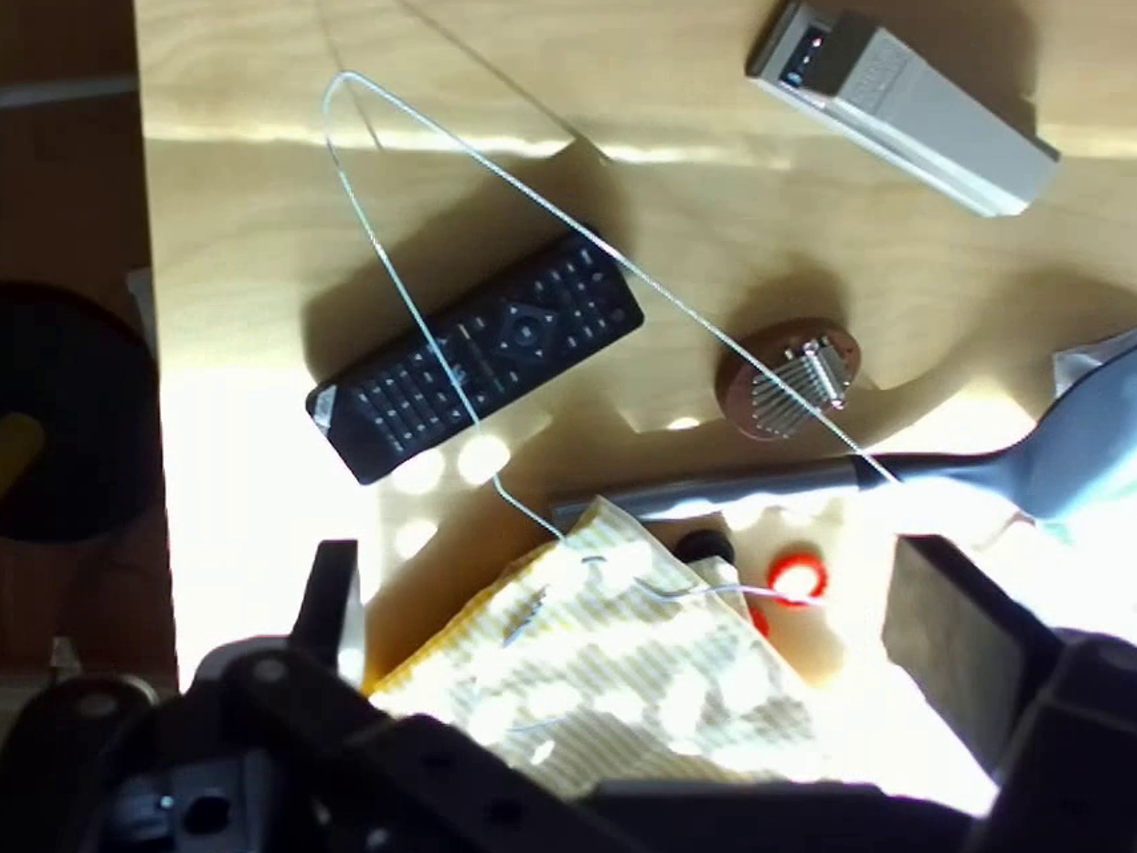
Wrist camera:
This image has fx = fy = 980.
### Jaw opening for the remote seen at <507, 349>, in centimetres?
Roughly 5.5cm.

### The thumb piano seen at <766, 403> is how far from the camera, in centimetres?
It's roughly 47.4cm from the lens.

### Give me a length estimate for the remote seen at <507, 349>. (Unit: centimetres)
Somewhere around 15.8cm.

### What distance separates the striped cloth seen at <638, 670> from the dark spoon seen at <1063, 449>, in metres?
Approximately 0.231m.

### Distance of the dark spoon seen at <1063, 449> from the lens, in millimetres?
Looks like 465mm.

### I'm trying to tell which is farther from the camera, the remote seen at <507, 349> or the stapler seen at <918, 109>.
The remote is the more distant one.

